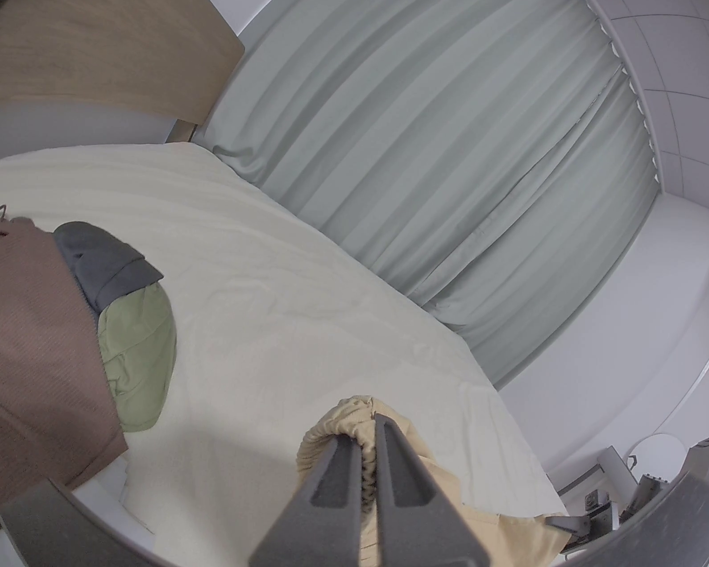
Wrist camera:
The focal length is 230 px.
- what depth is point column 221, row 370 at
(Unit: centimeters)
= 24.8
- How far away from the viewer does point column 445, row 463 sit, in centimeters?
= 35.1
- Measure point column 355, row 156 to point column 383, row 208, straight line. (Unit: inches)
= 10.9
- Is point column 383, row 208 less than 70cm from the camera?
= Nope
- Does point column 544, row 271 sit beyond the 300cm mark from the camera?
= Nope
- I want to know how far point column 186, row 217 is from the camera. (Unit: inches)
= 16.6
